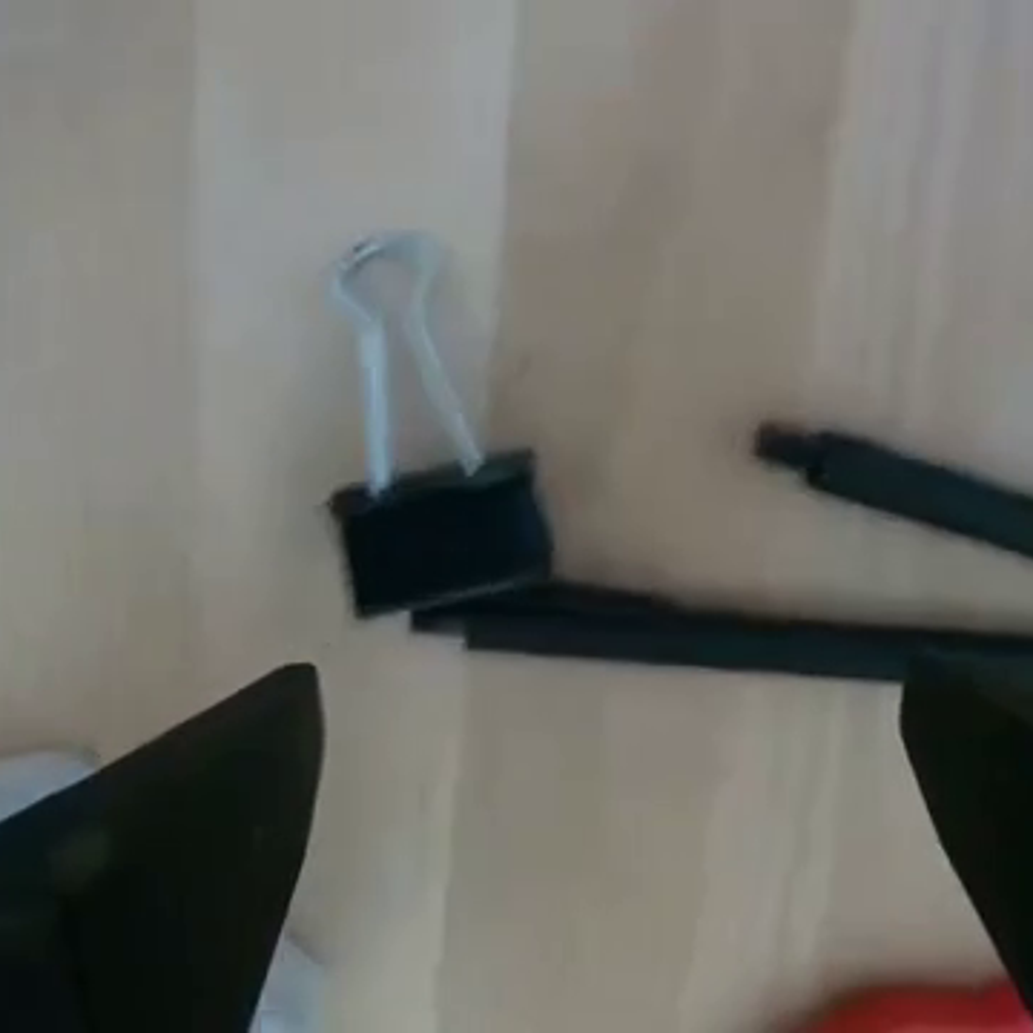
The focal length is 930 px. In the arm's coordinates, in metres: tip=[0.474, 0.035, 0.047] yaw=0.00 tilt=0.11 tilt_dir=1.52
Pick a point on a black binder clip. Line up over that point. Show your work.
Black binder clip: at (446, 535)
Going straight down, the gripper lands at: (582, 576)
Error right in the image ≈ -0.022 m
Error up in the image ≈ 0.008 m
Image right, in the arm's axes = (cos(yaw), sin(yaw)) = (cos(0.00), sin(0.00)) = (1.000, 0.000)
Image up, in the arm's axes = (-sin(yaw), cos(yaw)) = (0.000, 1.000)
Move = error right × image right + error up × image up = -0.022 × (1.000, 0.000) + 0.008 × (0.000, 1.000) = (-0.022, 0.008) m
Goal = tip + move = (0.474, 0.035) + (-0.022, 0.008) = (0.452, 0.043) m
Distance to move = √((-0.022)² + 0.008²) = 0.023 m
Lined up already (within 0.02 m)? 0.023 ≥ 0.02, so no
